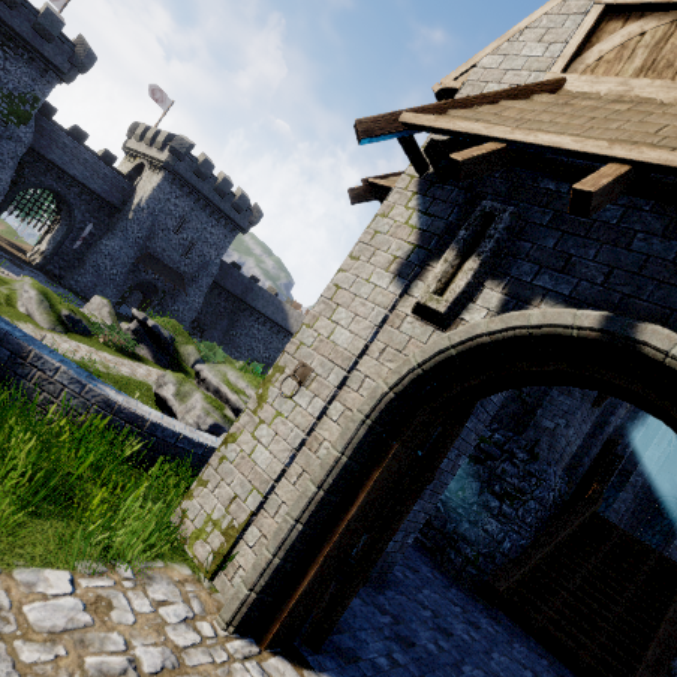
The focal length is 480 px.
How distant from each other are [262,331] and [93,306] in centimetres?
3612

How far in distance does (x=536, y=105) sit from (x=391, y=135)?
1.37m

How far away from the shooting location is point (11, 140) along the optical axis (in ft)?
128

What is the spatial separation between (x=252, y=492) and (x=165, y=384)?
11.0 m

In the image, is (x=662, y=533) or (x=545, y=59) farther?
(x=662, y=533)

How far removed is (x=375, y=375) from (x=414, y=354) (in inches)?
23.5

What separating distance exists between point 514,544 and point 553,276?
28.1ft

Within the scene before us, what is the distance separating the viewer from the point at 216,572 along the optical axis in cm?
466

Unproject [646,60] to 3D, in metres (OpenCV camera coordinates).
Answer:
(2.93, -2.62, 4.57)

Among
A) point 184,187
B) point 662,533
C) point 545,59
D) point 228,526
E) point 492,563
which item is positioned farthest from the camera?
point 184,187

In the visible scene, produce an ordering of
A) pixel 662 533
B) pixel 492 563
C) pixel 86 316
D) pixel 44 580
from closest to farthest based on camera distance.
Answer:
pixel 44 580, pixel 492 563, pixel 86 316, pixel 662 533

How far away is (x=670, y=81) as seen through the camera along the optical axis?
4240mm

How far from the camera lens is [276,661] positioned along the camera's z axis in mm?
4098

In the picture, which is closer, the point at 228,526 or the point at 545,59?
the point at 228,526

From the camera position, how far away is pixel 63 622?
128 inches

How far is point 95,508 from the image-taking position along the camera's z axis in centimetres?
458

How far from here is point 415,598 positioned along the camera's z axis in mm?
7649

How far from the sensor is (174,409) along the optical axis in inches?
570

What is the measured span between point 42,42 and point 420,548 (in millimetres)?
44133

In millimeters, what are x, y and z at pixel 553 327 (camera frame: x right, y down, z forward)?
(1693, -79, 3671)

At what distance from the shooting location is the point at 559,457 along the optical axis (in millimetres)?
11716

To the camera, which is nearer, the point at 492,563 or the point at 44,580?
the point at 44,580

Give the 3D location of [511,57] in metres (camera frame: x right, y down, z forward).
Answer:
(1.92, -3.07, 5.40)
